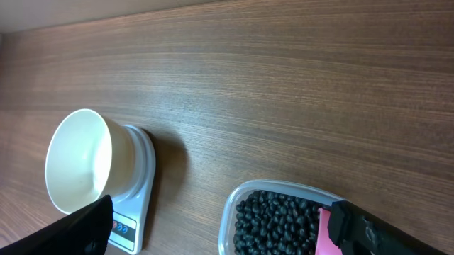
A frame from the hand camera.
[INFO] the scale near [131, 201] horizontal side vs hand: left
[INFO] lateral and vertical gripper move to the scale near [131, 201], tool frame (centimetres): 16.5 left; 21.4 down
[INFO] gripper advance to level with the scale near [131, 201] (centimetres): 23.8
